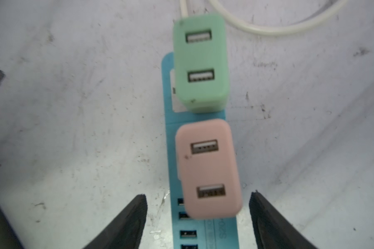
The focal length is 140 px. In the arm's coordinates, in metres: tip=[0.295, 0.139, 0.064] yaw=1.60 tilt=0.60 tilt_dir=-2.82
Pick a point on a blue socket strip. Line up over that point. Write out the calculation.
Blue socket strip: at (224, 235)
Going straight down, the gripper lands at: (203, 181)
Error right in the picture ≈ 0.019 m
Error up in the picture ≈ -0.026 m
Picture right, in the arm's axes = (cos(yaw), sin(yaw)) = (cos(1.60), sin(1.60)) = (-0.029, 1.000)
Picture up, in the arm's axes = (-sin(yaw), cos(yaw)) = (-1.000, -0.029)
Move = error right · picture right + error up · picture up = 0.019 · (-0.029, 1.000) + (-0.026) · (-1.000, -0.029) = (0.025, 0.020) m
New position = tip + move = (0.295, 0.139) + (0.025, 0.020) = (0.320, 0.159) m
Length of the move = √(0.025² + 0.020²) = 0.032 m
Already lined up (within 0.02 m)? 0.032 ≥ 0.02, so no
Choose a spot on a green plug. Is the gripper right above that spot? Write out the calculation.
Green plug: at (200, 62)
Going straight down, the gripper lands at: (203, 181)
Error right in the picture ≈ 0.011 m, ignoring height (the point only appears left of the landing spot because of the viewpoint)
Error up in the picture ≈ 0.073 m
Picture right, in the arm's axes = (cos(yaw), sin(yaw)) = (cos(1.60), sin(1.60)) = (-0.029, 1.000)
Picture up, in the arm's axes = (-sin(yaw), cos(yaw)) = (-1.000, -0.029)
Move = error right · picture right + error up · picture up = 0.011 · (-0.029, 1.000) + 0.073 · (-1.000, -0.029) = (-0.073, 0.009) m
New position = tip + move = (0.295, 0.139) + (-0.073, 0.009) = (0.222, 0.148) m
Length of the move = √((-0.073)² + 0.009²) = 0.074 m
Lined up (within 0.02 m)? 0.074 ≥ 0.02, so no
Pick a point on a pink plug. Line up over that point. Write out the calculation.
Pink plug: at (207, 168)
Going straight down, the gripper lands at: (203, 181)
Error right in the picture ≈ 0.013 m
Error up in the picture ≈ 0.028 m
Picture right, in the arm's axes = (cos(yaw), sin(yaw)) = (cos(1.60), sin(1.60)) = (-0.029, 1.000)
Picture up, in the arm's axes = (-sin(yaw), cos(yaw)) = (-1.000, -0.029)
Move = error right · picture right + error up · picture up = 0.013 · (-0.029, 1.000) + 0.028 · (-1.000, -0.029) = (-0.028, 0.012) m
New position = tip + move = (0.295, 0.139) + (-0.028, 0.012) = (0.267, 0.151) m
Length of the move = √((-0.028)² + 0.012²) = 0.030 m
Already lined up (within 0.02 m)? 0.030 ≥ 0.02, so no
